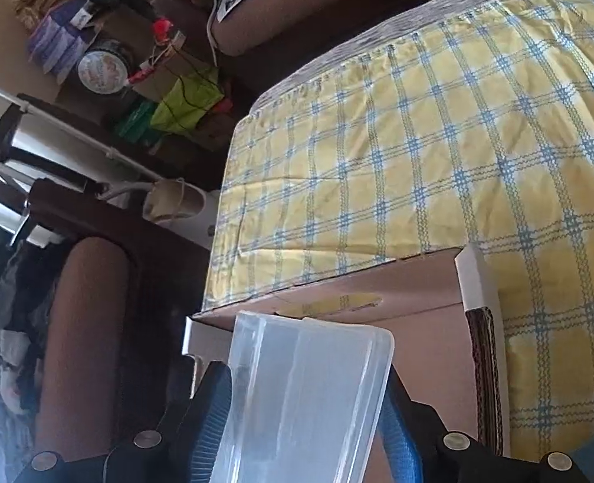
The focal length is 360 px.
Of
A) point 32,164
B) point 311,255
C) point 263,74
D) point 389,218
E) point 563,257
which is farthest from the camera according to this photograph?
point 32,164

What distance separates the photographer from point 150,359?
70.8 centimetres

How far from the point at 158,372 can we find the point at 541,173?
0.772 m

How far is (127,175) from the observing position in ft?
3.983

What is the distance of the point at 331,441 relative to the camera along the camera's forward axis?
9.4cm

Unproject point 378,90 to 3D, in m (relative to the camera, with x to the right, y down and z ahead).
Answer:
(0.069, -0.131, 0.290)

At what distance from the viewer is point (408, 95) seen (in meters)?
0.265

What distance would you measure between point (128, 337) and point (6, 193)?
575 millimetres

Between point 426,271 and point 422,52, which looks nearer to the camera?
point 426,271

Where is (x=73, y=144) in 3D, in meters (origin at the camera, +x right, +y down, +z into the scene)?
(-0.943, -0.431, 1.295)

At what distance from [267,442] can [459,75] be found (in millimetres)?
271

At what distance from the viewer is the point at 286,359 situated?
10.8cm

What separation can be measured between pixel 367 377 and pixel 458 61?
0.844 ft

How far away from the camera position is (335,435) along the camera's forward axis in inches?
3.74

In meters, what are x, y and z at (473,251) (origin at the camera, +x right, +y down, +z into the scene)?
(0.067, 0.003, 0.126)

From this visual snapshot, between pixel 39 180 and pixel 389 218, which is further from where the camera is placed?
pixel 39 180

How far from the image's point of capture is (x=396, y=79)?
0.924 feet

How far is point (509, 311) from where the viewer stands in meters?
0.158

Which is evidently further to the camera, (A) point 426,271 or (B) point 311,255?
(B) point 311,255

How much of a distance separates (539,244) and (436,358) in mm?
82

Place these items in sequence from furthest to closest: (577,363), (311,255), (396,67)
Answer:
(396,67) > (311,255) > (577,363)

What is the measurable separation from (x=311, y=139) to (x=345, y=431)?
0.875 feet

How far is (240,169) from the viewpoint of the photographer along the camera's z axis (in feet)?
1.241
